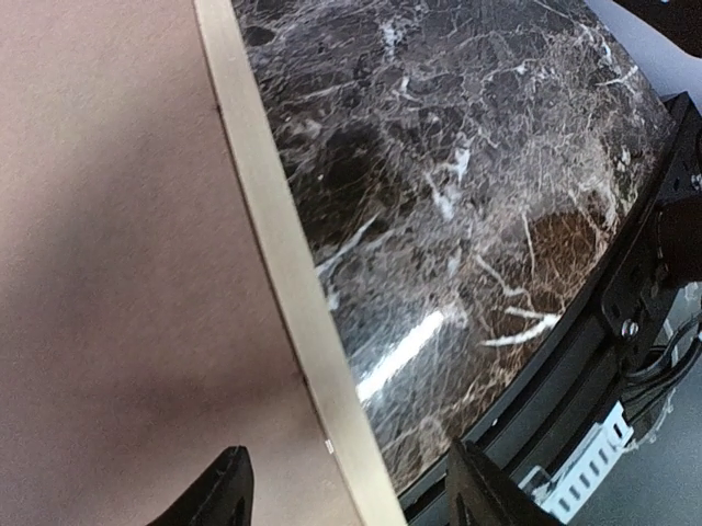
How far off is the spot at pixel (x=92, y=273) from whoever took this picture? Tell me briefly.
The spot at pixel (x=92, y=273) is at a depth of 0.140 m.
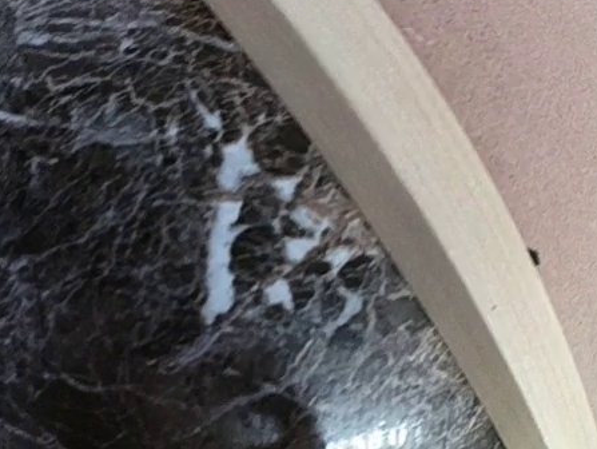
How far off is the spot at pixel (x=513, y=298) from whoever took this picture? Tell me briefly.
The spot at pixel (x=513, y=298) is at a depth of 0.093 m.
